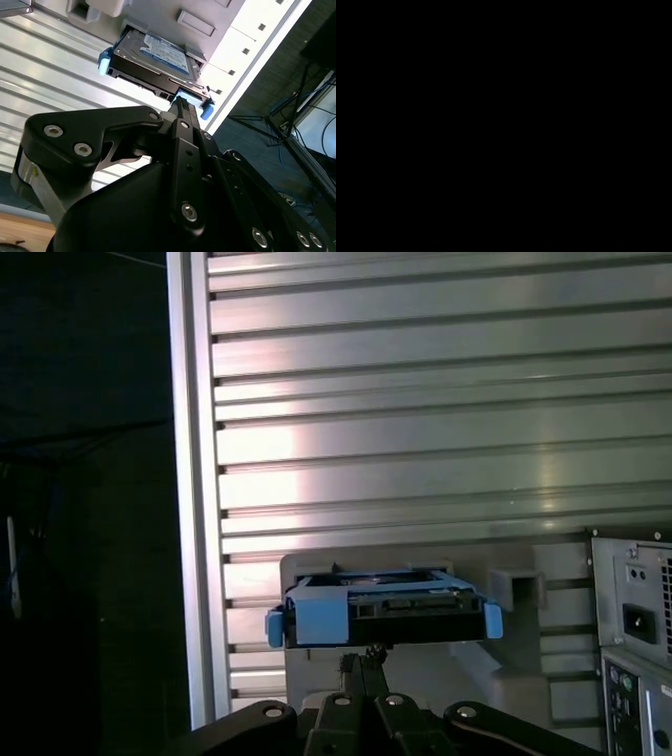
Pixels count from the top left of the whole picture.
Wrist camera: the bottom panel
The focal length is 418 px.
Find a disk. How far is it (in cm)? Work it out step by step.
Location: (383, 608)
Edge pixels: (269, 612), (499, 605)
Apparent size = sqrt((499 - 269)^2 + (612 - 605)^2) = 230 px
Actual size: about 11.1 cm
Distance = focal length * actual size / apparent size = 418 * 11.1 / 230 = 20.2 cm
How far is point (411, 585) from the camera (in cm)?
24.3
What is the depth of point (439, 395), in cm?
36.4
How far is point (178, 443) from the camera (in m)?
0.374
